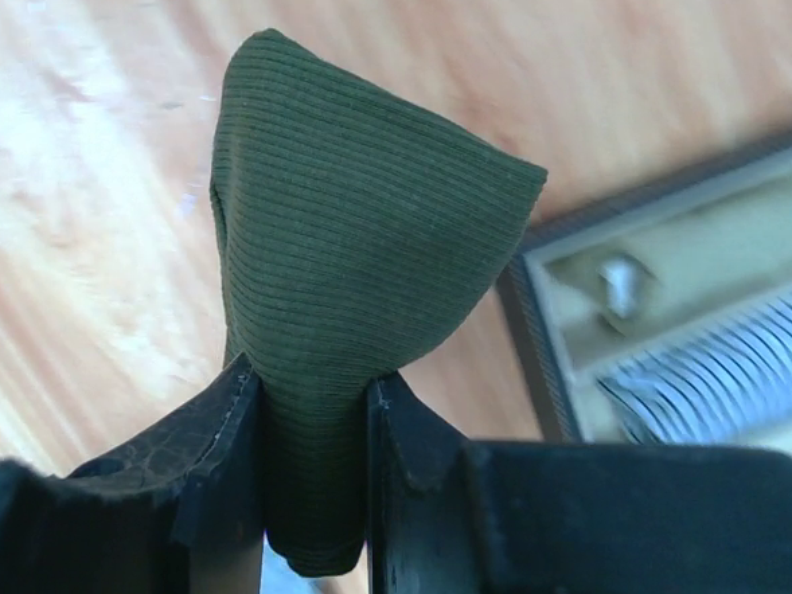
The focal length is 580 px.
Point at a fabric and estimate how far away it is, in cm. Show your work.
Position in the image: (773, 364)
Opposite edges: (715, 330), (755, 428)
Size in pixels = √((755 - 715)² + (428 - 330)²) = 106 px
Actual size ≈ 4.4 cm
Distance = focal length · actual size / size in pixels = 580 · 4.4 / 106 = 24.1 cm
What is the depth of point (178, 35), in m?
0.258
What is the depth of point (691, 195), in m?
0.239
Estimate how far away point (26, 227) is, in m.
0.266
